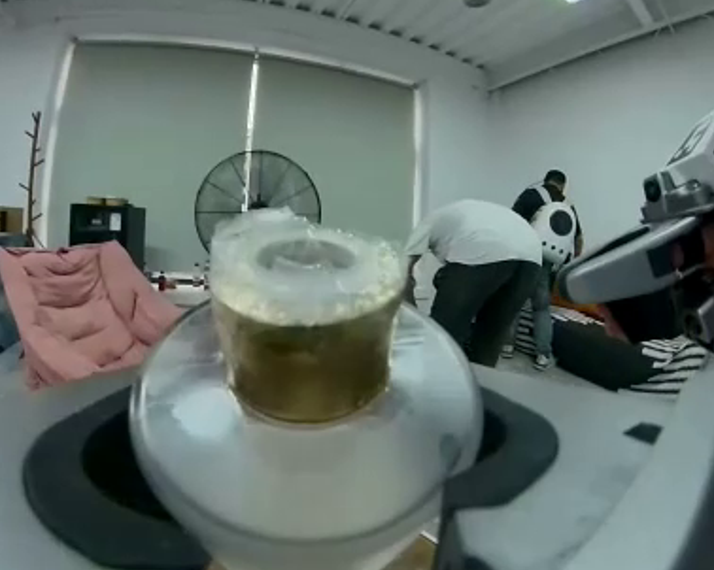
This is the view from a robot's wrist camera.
Straight-line distance, pixel [316, 168] to pixel [136, 319] in cm? Number only.
Answer:
200
Estimate the distance that separates pixel [310, 131] and pixel [102, 208]. Measure in cm. Number only.
Answer:
188
Which object, pixel [316, 168] or pixel [102, 208], has more distance to the camera?
Answer:
pixel [316, 168]
Distance of pixel [136, 319] from the lens in cm? Number only.
Answer:
108
How far does pixel [531, 363] sit from pixel [136, 53] in cm? Number only.
Answer:
434
What's the z-distance of pixel [195, 301] from the camera in cm? Number only.
Answer:
212
